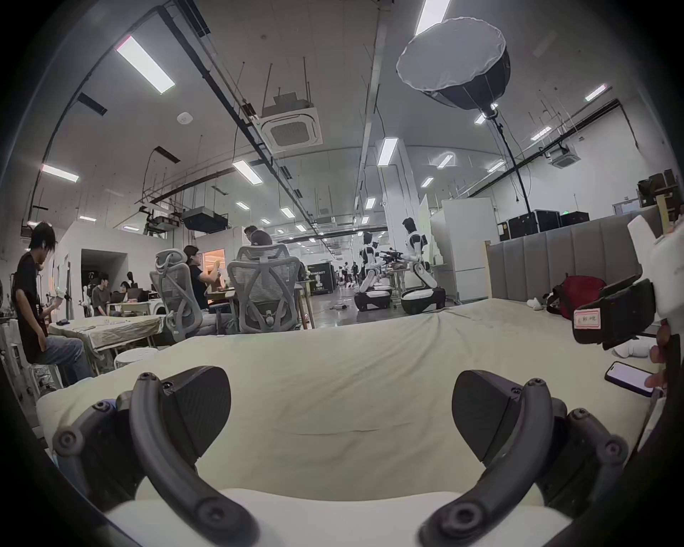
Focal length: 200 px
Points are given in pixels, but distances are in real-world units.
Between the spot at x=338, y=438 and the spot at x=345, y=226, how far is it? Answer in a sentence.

I get 847.2 centimeters.

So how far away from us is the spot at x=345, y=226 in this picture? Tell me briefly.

Close to 842.6 centimeters.

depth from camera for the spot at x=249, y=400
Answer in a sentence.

It's roughly 40.1 centimeters from the lens.

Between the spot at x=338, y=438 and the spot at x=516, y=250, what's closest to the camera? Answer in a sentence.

The spot at x=338, y=438 is the nearer one.

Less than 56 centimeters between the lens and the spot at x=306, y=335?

No.

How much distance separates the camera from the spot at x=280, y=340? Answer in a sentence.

The camera is 92.5 centimeters from the spot at x=280, y=340.

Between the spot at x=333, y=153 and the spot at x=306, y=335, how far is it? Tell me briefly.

approx 673.0 centimeters

